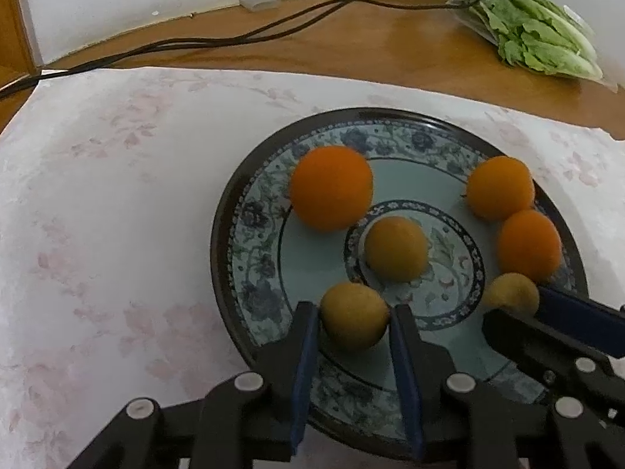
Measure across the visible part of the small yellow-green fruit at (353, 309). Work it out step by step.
True span: about 2.4 cm
Opposite edges: (349, 282), (360, 349)
Apparent span = sqrt((360 - 349)^2 + (349 - 282)^2) = 68 px
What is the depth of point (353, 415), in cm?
10.8
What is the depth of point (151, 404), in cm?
6.6
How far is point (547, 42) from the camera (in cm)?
34.6
